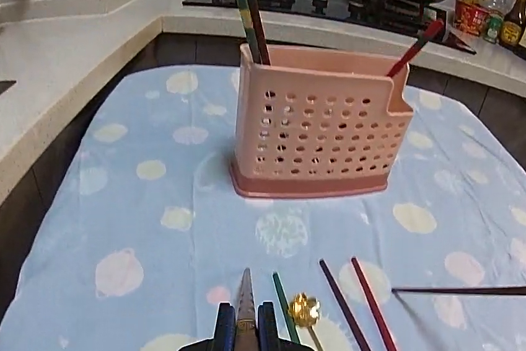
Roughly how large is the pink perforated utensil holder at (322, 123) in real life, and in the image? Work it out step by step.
True span: about 16.0 cm
Edge pixels: (317, 197), (329, 49)
Apparent span = sqrt((329 - 317)^2 + (197 - 49)^2) = 148 px
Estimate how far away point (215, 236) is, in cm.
35.5
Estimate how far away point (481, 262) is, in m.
0.357
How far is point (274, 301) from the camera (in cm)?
31.0
